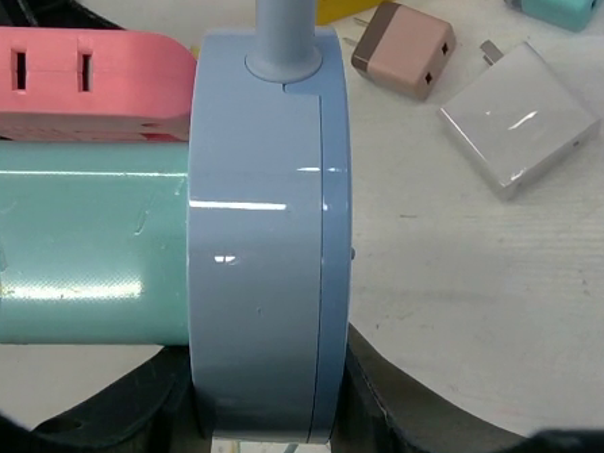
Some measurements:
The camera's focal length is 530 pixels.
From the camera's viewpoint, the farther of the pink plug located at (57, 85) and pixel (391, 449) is the pink plug located at (57, 85).
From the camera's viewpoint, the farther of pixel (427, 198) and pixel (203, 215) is pixel (427, 198).
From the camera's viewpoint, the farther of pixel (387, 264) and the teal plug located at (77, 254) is pixel (387, 264).
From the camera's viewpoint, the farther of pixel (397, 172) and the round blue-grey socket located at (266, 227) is pixel (397, 172).
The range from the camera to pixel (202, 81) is 0.098 m.
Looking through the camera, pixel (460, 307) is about 0.291 m away.
